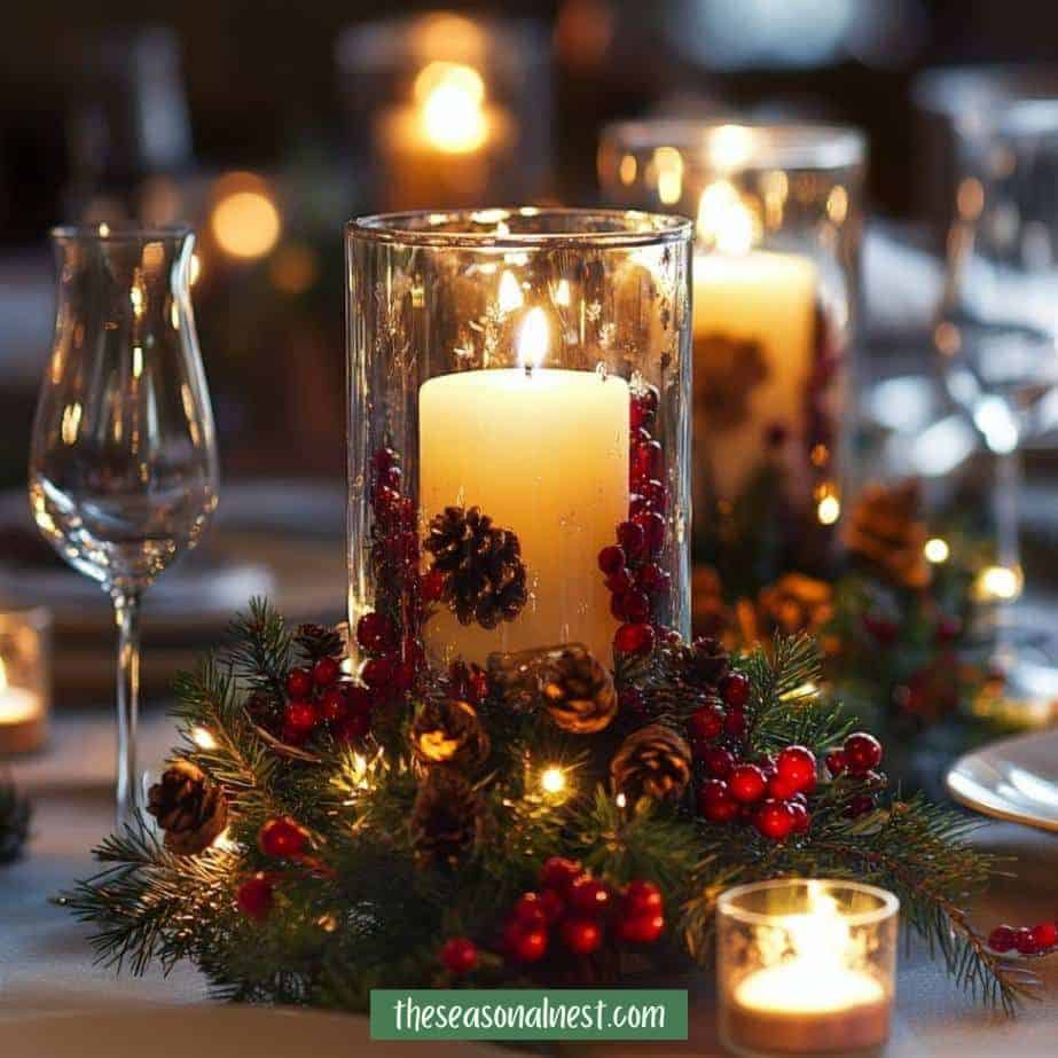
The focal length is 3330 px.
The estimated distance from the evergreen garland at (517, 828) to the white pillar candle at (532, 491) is 4.8 inches.
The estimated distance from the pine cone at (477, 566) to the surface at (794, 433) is 18.7 inches.
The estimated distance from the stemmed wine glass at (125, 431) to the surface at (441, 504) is 7.5 inches.
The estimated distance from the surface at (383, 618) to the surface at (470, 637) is 1.5 inches.
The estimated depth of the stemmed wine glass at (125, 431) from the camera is 51.3 inches.
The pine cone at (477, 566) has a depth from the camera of 45.3 inches.
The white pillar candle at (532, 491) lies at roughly 45.6 inches from the camera.
